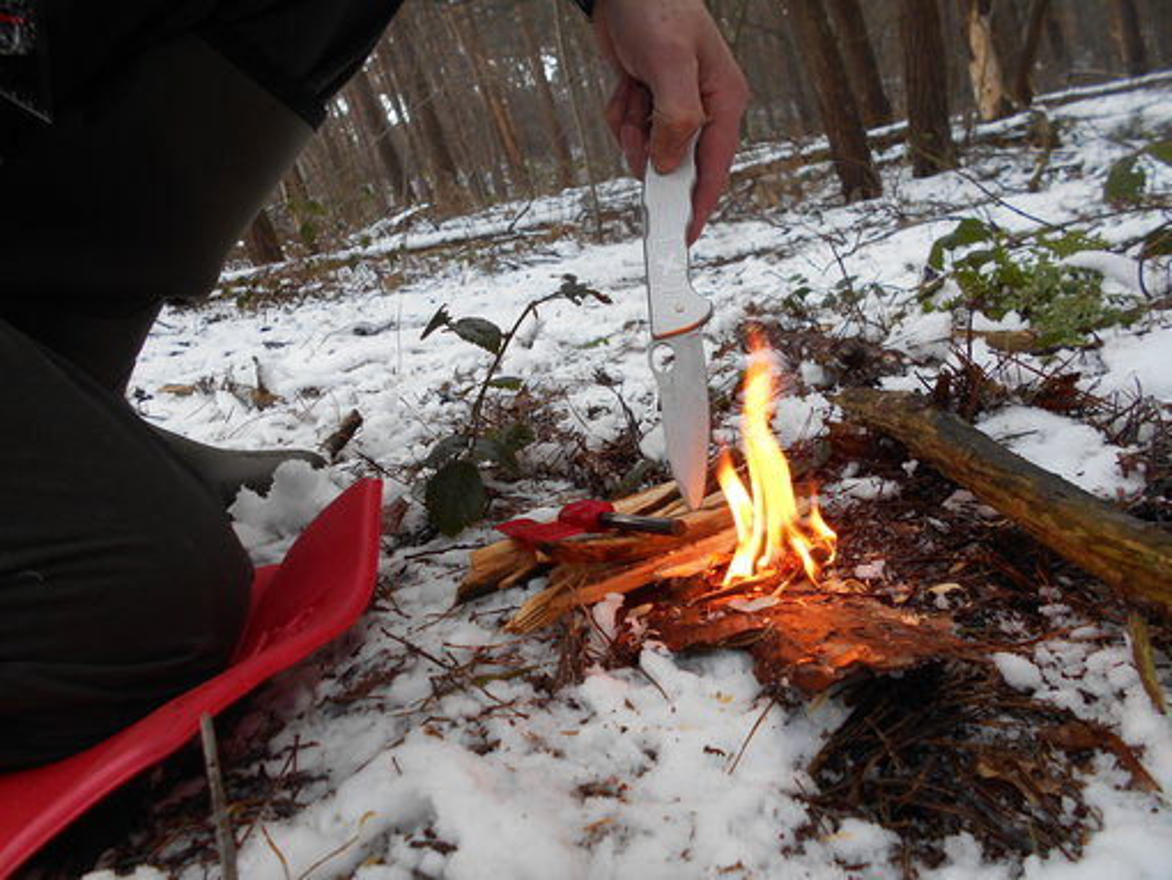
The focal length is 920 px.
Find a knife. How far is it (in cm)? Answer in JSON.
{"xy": [676, 322], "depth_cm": 49.3}
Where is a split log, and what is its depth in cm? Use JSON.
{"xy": [591, 547], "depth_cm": 51.2}
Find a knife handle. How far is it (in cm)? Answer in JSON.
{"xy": [672, 249], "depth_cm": 49.8}
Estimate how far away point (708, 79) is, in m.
0.506
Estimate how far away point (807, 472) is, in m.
0.590
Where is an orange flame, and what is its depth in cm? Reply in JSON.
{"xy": [768, 492], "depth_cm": 50.7}
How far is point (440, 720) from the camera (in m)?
0.439
